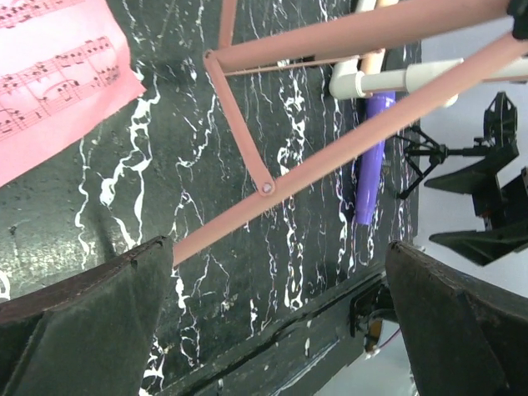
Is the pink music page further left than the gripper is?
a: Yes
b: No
a

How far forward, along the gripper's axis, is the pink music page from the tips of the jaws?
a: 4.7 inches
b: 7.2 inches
a

